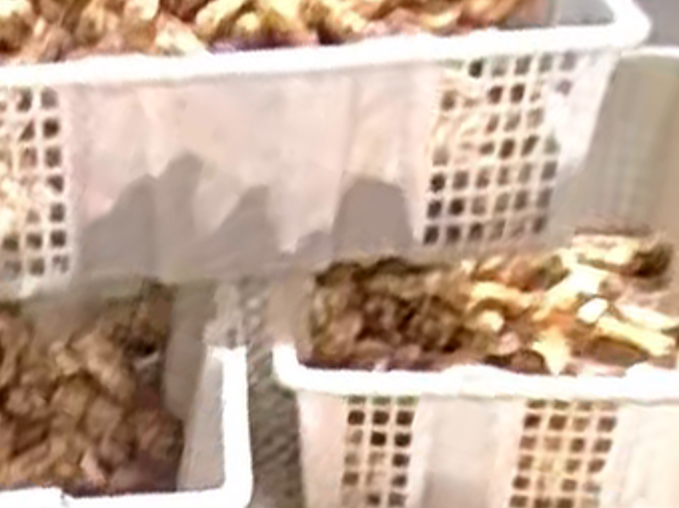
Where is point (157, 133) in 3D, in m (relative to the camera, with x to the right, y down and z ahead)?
(-0.105, -0.070, 0.887)

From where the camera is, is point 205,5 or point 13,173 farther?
point 205,5

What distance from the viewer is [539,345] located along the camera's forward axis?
113.0 cm

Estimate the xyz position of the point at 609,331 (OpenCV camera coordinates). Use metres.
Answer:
(0.208, 0.060, 1.215)

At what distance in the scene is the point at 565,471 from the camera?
95.9 cm

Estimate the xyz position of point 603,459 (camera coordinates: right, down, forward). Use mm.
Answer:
(159, 124, 950)

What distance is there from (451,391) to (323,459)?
0.318ft

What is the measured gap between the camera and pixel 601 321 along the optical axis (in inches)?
47.69

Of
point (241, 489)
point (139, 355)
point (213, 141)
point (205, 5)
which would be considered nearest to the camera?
point (241, 489)

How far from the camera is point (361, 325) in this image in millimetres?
1149

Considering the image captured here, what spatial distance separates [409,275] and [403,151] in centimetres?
21.0

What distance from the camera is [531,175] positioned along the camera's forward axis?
39.16 inches

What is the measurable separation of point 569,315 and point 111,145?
0.422m

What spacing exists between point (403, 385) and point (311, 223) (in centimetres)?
10.9

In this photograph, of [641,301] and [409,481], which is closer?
[409,481]

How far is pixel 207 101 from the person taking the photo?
0.873 m

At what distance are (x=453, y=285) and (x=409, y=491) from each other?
0.873ft

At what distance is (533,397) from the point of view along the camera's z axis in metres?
0.910

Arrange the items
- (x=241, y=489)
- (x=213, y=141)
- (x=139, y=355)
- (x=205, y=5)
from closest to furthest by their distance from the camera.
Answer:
(x=241, y=489)
(x=213, y=141)
(x=205, y=5)
(x=139, y=355)

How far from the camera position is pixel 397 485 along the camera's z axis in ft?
3.171

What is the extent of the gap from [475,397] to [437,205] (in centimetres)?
13.9

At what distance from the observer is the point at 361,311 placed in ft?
3.834

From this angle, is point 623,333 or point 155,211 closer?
point 155,211
